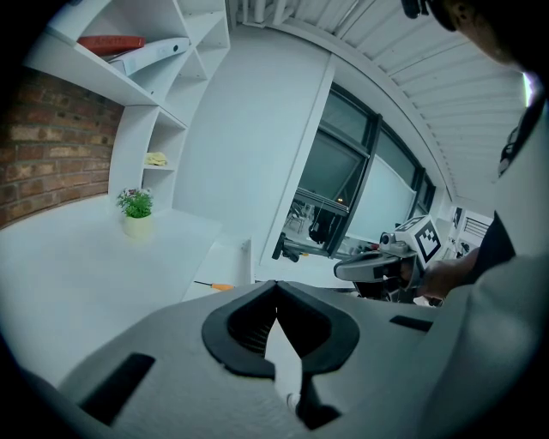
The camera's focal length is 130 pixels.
Guess how far the screwdriver is from the lens. Tell me briefly. Write 'n/a' for anything that's not in the picture.
Answer:
Roughly 0.46 m.
Looking at this photo, what's the depth of the spot at 274,264? Tell me briefly.
Answer:
1.30 m.
What depth would a depth sensor at the camera report for the spot at 313,161? Answer in a sentence.
Answer:
It's roughly 1.41 m from the lens.
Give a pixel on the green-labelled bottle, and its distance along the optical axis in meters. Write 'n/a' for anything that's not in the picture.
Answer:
n/a
